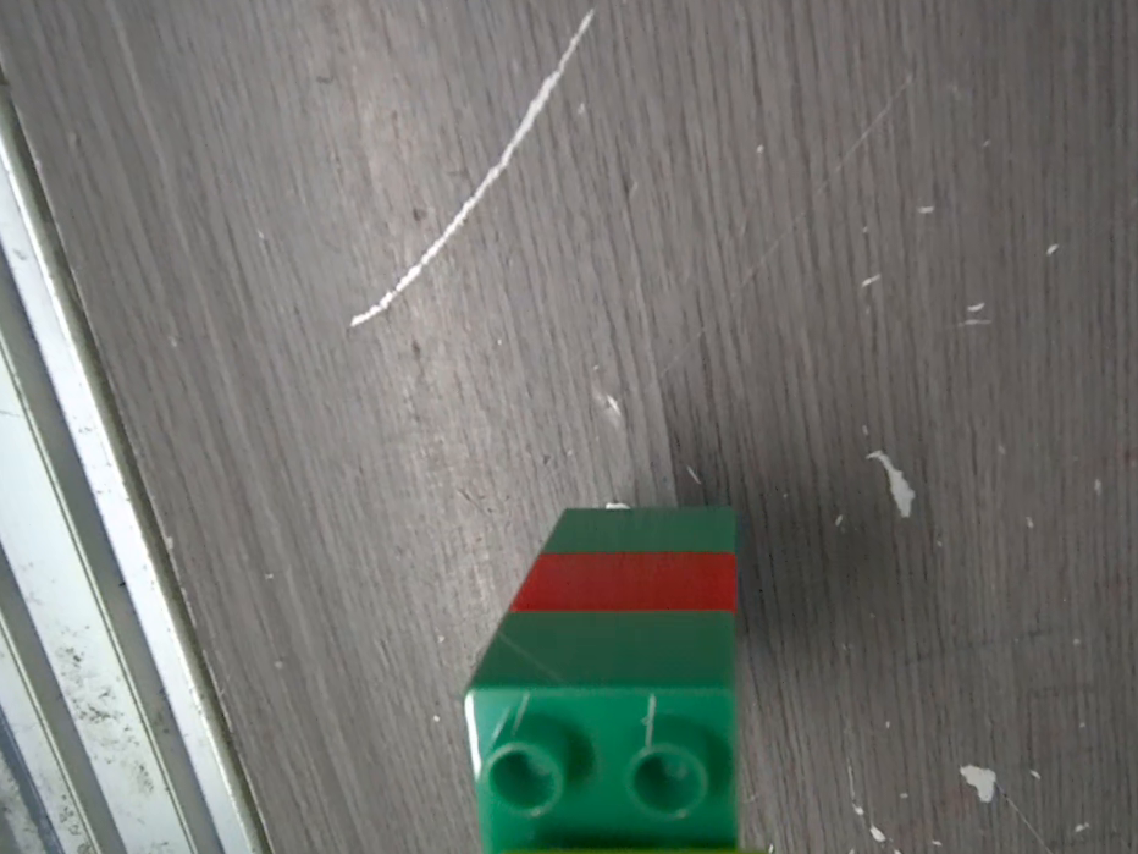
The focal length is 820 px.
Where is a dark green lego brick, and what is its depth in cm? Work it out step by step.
Location: (600, 698)
Opposite edges: (473, 742), (736, 737)
Size in pixels = √((736 − 473)² + (742 − 737)²) = 263 px
Physical size ≈ 2.9 cm
Depth = focal length × physical size / size in pixels = 820 × 2.9 / 263 = 9.0 cm
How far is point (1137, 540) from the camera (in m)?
0.178
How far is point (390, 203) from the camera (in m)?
0.174
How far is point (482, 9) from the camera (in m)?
0.161
